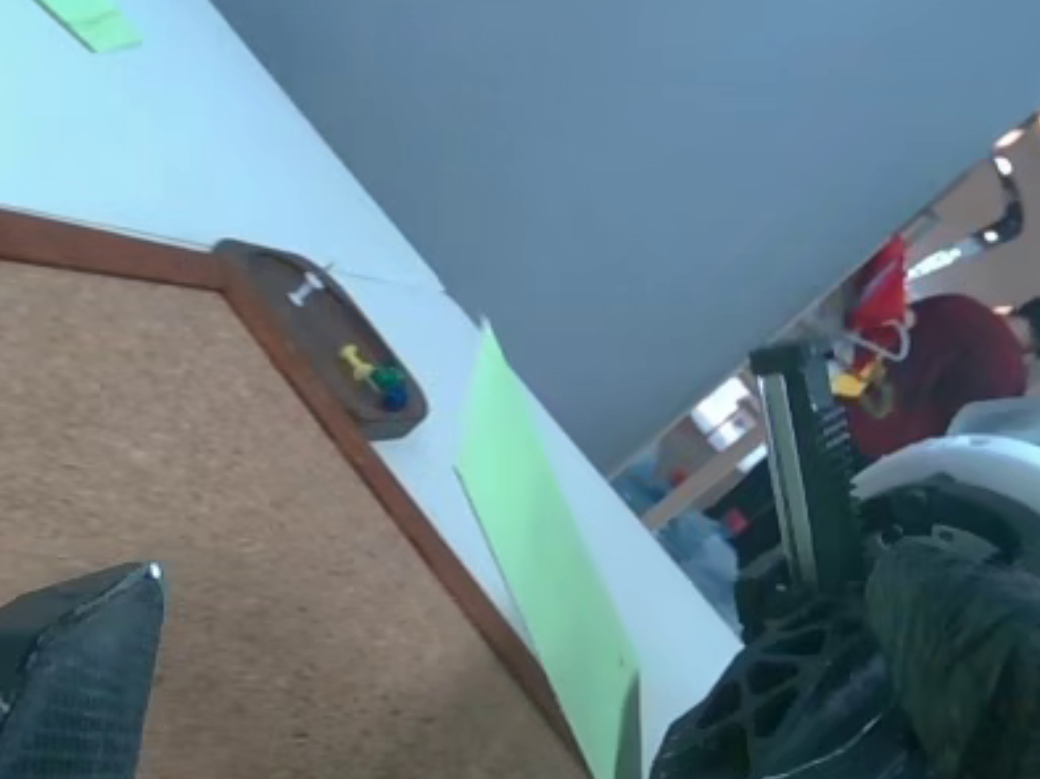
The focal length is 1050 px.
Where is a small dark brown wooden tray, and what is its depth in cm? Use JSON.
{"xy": [318, 318], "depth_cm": 41.6}
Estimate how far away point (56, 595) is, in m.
0.089
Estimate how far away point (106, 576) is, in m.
0.096
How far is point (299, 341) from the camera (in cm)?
38.1
